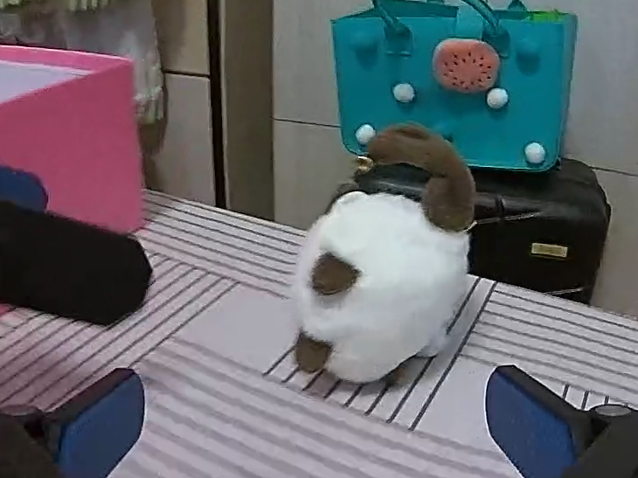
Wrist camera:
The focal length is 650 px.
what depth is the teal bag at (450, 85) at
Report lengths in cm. 77.6 centimetres
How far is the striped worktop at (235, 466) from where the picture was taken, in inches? 9.3 inches
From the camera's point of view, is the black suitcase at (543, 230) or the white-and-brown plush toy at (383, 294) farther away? the black suitcase
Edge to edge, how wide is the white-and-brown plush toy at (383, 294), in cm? 6.8 centimetres
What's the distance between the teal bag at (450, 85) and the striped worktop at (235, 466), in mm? 637 millimetres
